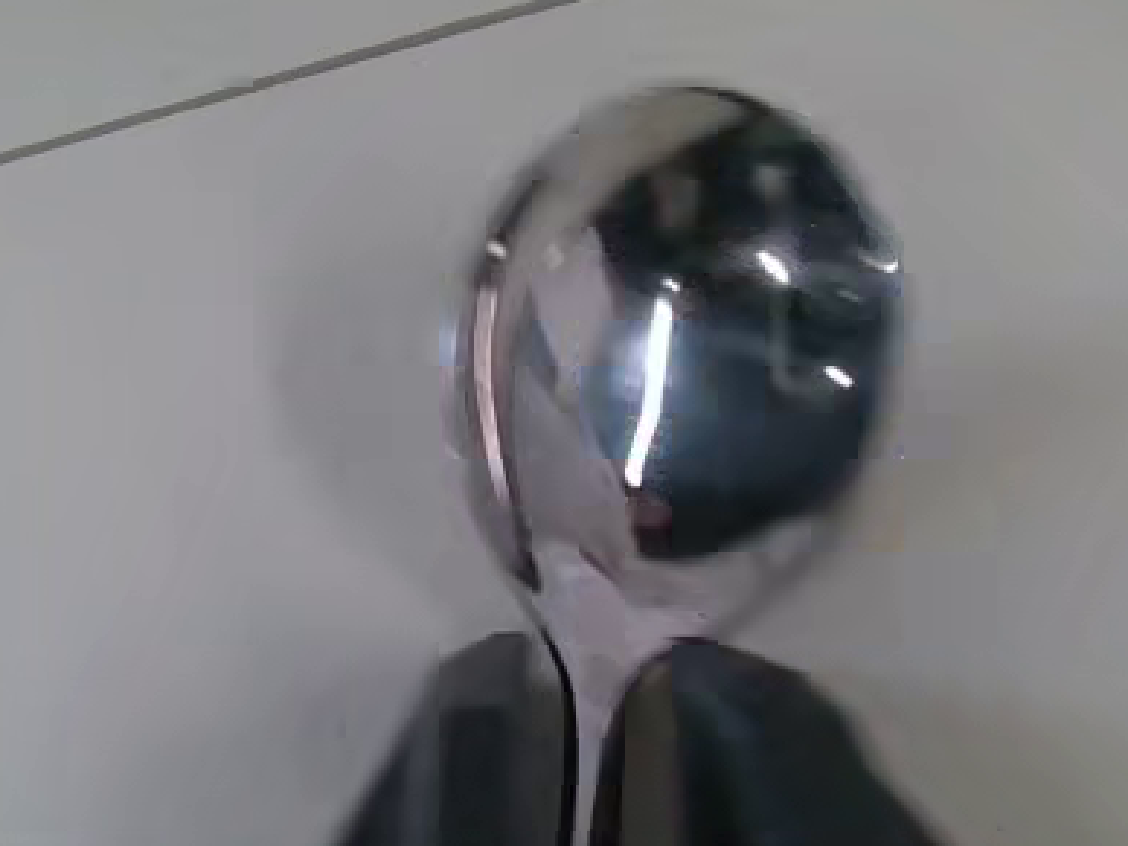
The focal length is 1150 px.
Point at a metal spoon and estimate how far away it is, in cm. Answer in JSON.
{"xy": [681, 315], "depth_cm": 10.1}
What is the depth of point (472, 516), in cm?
10.5
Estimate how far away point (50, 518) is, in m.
0.114
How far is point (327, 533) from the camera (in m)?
0.111
